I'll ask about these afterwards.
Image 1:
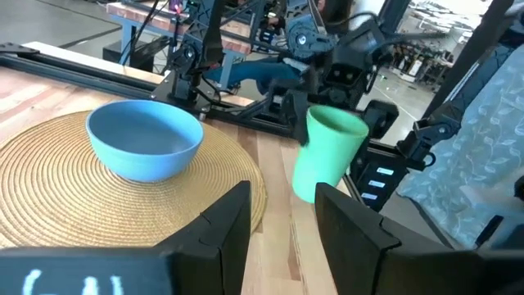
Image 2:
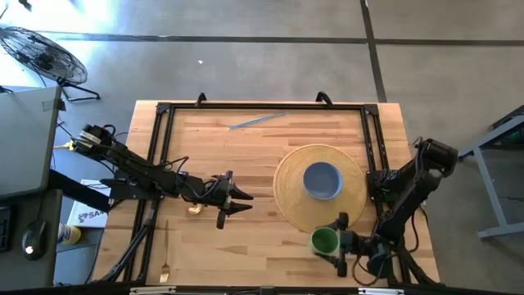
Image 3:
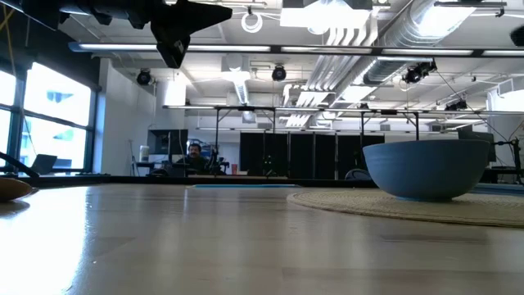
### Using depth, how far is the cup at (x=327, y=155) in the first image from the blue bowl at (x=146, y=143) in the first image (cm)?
About 28.2 centimetres

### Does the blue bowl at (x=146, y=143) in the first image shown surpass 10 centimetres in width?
Yes

